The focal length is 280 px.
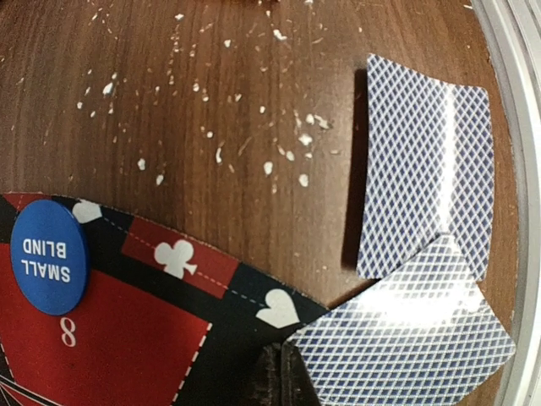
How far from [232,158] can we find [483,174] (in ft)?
0.323

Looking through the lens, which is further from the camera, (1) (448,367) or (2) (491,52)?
(2) (491,52)

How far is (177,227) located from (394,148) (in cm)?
8.3

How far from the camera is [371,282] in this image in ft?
0.326

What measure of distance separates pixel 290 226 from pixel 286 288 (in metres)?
0.022

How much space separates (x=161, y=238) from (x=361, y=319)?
76 mm

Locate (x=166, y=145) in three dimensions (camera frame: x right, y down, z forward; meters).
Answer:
(-0.042, -0.024, 0.099)

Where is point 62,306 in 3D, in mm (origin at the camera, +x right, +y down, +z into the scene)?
(-89, 39, 89)

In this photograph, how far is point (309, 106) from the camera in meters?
0.101

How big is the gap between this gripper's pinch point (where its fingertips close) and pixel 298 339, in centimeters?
0.9

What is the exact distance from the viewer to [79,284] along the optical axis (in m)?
0.090

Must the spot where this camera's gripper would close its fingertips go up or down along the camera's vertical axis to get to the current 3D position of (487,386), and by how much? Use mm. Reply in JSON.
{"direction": "down", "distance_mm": 38}

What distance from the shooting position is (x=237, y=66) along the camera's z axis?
0.330 ft

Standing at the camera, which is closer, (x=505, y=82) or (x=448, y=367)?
(x=448, y=367)

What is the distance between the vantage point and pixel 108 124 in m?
0.098

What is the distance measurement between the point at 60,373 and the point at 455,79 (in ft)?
0.750

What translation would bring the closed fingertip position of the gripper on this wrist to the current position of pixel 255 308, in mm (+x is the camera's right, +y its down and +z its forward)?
(-9, -18, 2)

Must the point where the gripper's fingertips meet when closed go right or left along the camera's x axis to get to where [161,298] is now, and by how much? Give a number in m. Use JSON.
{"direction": "left", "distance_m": 0.044}

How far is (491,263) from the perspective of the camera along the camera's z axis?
102 mm

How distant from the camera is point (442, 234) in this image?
9.4cm

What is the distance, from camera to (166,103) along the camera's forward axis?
0.099 m

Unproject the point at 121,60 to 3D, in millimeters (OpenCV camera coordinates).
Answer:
(-69, -66, 99)

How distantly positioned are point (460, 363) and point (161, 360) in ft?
0.377

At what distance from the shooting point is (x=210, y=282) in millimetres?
95
